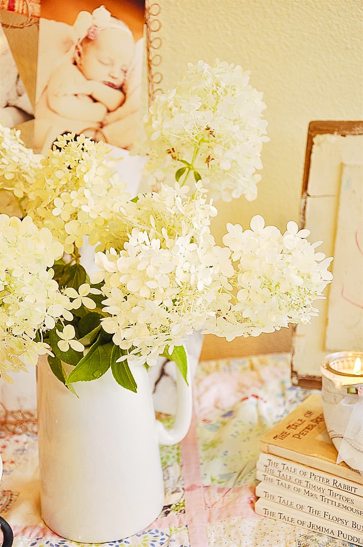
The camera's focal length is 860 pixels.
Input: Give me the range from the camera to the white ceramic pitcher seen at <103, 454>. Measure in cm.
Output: ~87.5cm
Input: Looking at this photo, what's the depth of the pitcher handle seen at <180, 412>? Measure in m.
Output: ~0.942m
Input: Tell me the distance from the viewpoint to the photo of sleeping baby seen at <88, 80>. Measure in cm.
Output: ~114.3cm
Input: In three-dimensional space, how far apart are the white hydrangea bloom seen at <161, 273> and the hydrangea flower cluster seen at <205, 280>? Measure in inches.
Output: ~1.6in
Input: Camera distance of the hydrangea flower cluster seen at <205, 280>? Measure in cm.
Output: ~74.6cm
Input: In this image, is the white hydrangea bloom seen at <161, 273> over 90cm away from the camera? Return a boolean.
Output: false
